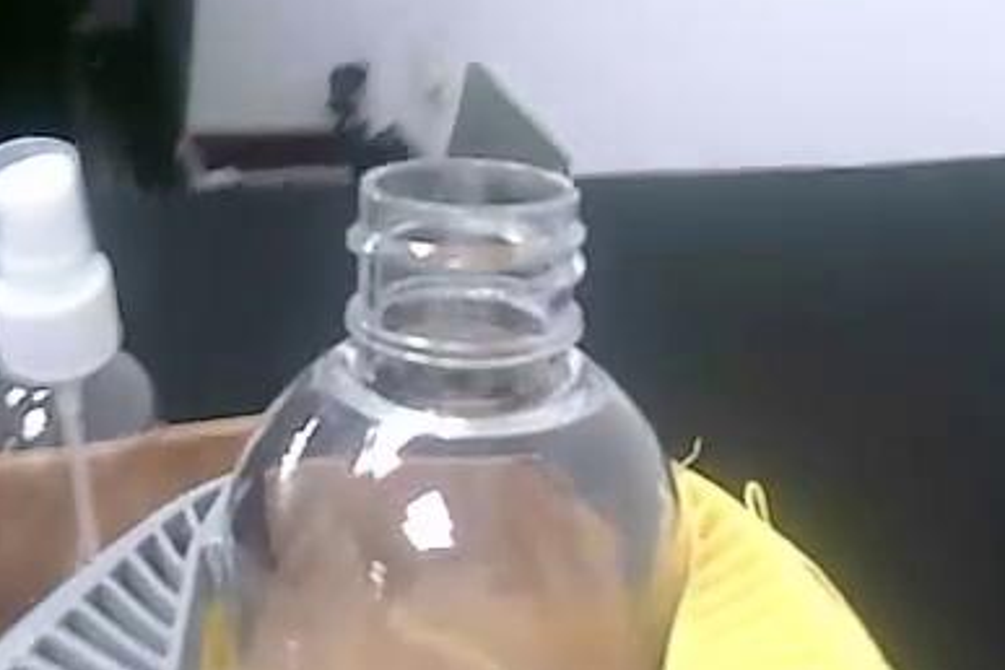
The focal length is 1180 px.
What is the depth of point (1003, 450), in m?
0.46
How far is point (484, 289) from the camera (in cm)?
10.3
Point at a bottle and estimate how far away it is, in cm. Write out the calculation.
Pixel: (458, 551)
Endpoints: (232, 547), (679, 547)
Size in the image = 679 - 232 = 447 px
True size ~ 4.1 cm
Distance from the camera = focal length * true size / size in the image = 1180 * 4.1 / 447 = 10.8 cm
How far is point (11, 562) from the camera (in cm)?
25.8
